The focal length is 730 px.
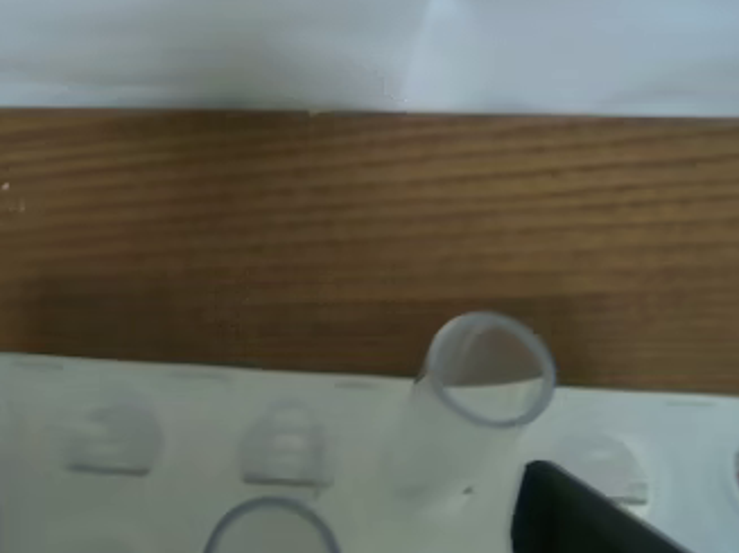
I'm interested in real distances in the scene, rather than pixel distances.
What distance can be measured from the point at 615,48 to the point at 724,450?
0.171 m

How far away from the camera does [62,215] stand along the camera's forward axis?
0.826ft

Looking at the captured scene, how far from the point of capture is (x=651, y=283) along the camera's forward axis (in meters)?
0.272

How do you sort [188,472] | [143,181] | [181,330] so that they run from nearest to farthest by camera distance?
[188,472] → [181,330] → [143,181]

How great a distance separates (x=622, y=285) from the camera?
0.887 feet

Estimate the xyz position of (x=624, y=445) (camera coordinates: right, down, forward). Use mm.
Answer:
(46, 31, 145)

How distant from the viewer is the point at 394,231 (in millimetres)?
267

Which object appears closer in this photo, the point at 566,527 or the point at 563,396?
the point at 566,527

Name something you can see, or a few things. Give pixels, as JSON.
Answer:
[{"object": "clear rack", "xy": [105, 439]}]

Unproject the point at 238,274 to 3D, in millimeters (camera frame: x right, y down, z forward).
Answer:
(-46, -1, 250)

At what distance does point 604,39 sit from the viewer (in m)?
0.268

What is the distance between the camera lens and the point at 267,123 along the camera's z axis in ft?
0.926

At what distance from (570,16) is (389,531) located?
194 millimetres

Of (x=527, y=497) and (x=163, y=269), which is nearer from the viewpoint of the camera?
(x=527, y=497)

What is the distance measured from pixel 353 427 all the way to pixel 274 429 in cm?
1.5

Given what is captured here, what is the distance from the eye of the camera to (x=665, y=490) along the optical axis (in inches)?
5.60

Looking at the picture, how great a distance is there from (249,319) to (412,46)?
0.370 ft

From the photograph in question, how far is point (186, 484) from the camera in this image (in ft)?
0.427
